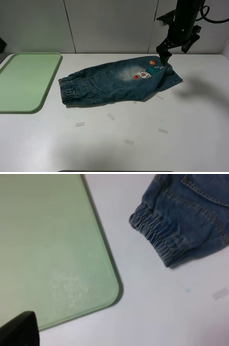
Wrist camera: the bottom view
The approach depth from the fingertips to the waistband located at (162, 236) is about 26.7cm.
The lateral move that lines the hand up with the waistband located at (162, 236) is 5.8cm right.
